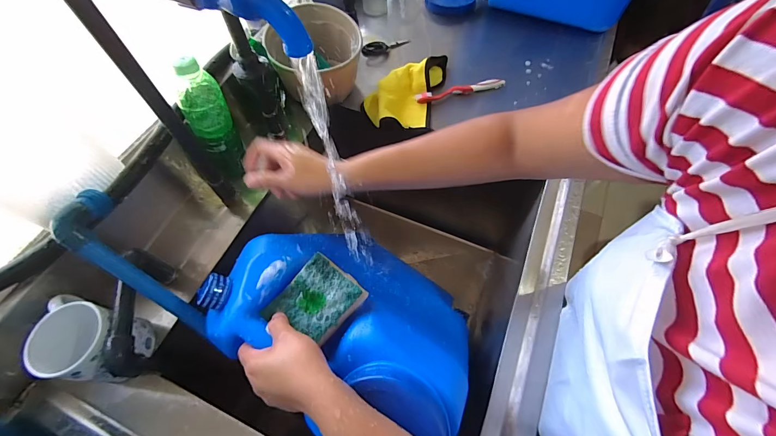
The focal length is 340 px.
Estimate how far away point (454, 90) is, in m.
0.653
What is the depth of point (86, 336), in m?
0.366
